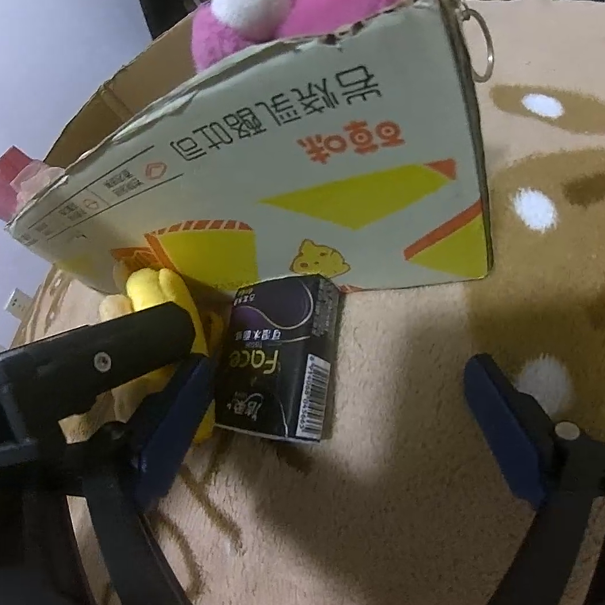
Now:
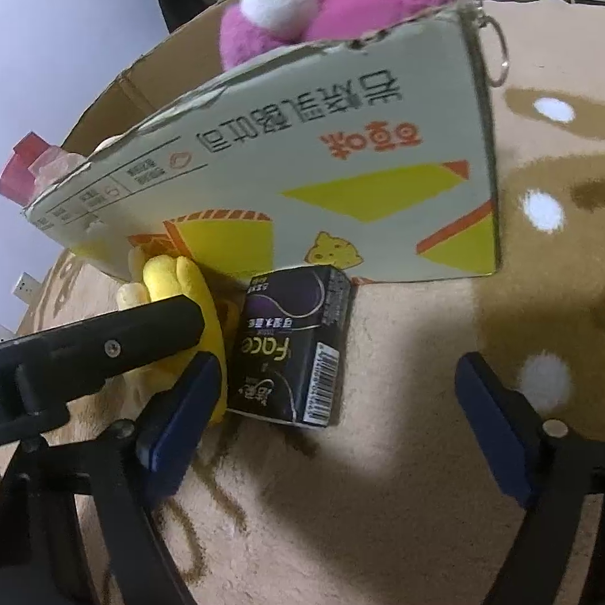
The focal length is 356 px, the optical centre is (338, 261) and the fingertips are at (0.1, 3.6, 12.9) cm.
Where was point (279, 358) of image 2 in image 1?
[269, 371]
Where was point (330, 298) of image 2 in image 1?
[320, 308]
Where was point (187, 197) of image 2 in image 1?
[165, 208]
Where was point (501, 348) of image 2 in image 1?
[497, 354]
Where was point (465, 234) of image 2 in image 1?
[455, 237]
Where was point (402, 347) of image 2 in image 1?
[395, 355]
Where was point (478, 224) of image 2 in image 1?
[467, 226]
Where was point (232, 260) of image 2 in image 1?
[216, 272]
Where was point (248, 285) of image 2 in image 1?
[234, 297]
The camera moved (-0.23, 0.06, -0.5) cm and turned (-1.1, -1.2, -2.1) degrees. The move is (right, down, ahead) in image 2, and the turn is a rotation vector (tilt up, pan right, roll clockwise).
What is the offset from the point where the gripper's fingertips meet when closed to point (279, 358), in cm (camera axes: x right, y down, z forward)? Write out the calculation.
In image 1: (269, 371)
Lens distortion: small
Without the rotation = (269, 371) rotated by (1.1, 1.2, 2.1) degrees = (273, 361)
Disparity in x = 273 − 279 = -6 px, too small to triangulate
Depth ≈ 13.1 cm
Right of the camera = (x − centre x) × depth ÷ focal length = (279 − 338) × 13.1 ÷ 356 = -2.2 cm
Down from the camera = (y − centre y) × depth ÷ focal length = (358 − 261) × 13.1 ÷ 356 = 3.6 cm
Offset = (right, down, depth) − fingertips = (-2.2, 3.6, 13.1) − (0.1, 3.6, 12.9) = (-2.3, 0.0, 0.2) cm
Between the fingers? maybe
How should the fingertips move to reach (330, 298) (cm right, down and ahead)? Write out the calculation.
In image 1: (320, 308)
Lens distortion: small
Without the rotation = (320, 308) rotated by (1.1, 1.2, 2.1) degrees = (326, 300)
Disparity in x = 326 − 330 = -4 px, too small to triangulate
Depth ≈ 14.2 cm
Right of the camera = (x − centre x) × depth ÷ focal length = (330 − 338) × 14.2 ÷ 356 = -0.3 cm
Down from the camera = (y − centre y) × depth ÷ focal length = (298 − 261) × 14.2 ÷ 356 = 1.5 cm
Offset = (right, down, depth) − fingertips = (-0.3, 1.5, 14.2) − (0.1, 3.6, 12.9) = (-0.4, -2.1, 1.3) cm
Between the fingers? no
